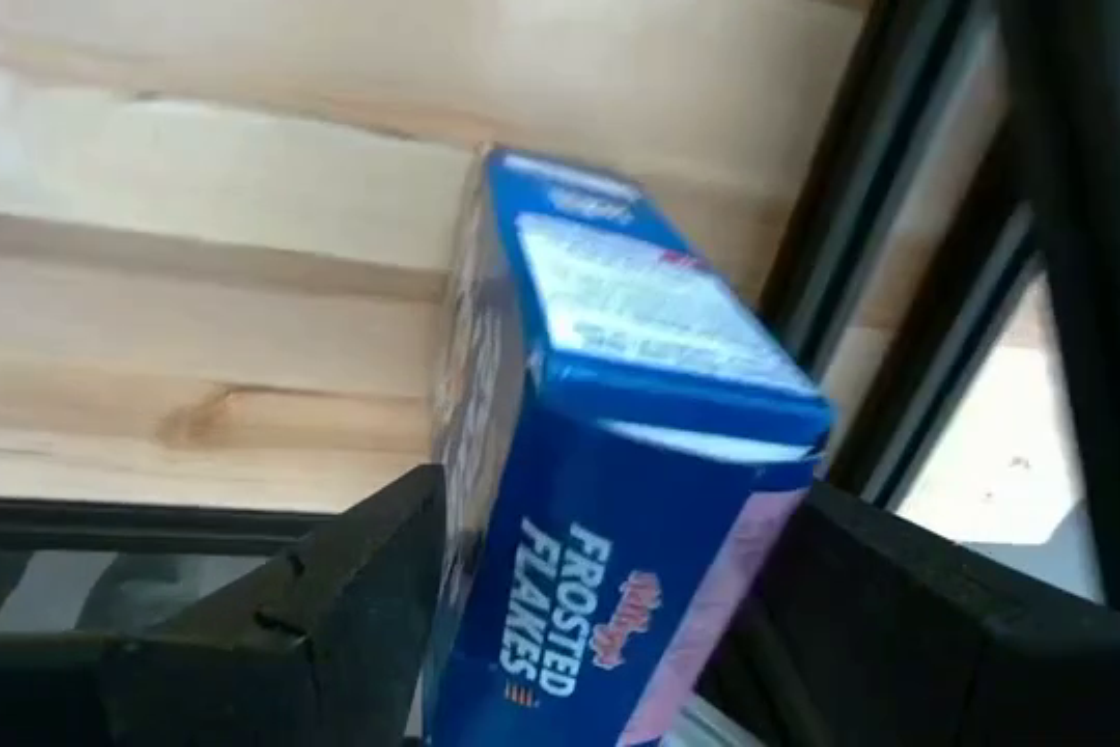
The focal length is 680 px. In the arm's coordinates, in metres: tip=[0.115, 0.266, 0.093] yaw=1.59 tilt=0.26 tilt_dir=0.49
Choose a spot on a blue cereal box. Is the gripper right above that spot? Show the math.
Blue cereal box: pixel (635, 418)
Going straight down, the gripper lands at: (607, 487)
Offset right in the image ≈ -0.002 m
Offset up in the image ≈ 0.029 m
Image right, in the arm's axes = (cos(yaw), sin(yaw)) = (cos(1.59), sin(1.59)) = (-0.019, 1.000)
Image up, in the arm's axes = (-sin(yaw), cos(yaw)) = (-1.000, -0.019)
Move = offset right · image right + offset up · image up = -0.002 · (-0.019, 1.000) + 0.029 · (-1.000, -0.019) = (-0.029, -0.003) m
Target = tip + move = (0.115, 0.266) + (-0.029, -0.003) = (0.086, 0.263) m
Distance to move = √((-0.029)² + (-0.003)²) = 0.029 m
Lined up (within 0.02 m)? 0.029 ≥ 0.02, so no
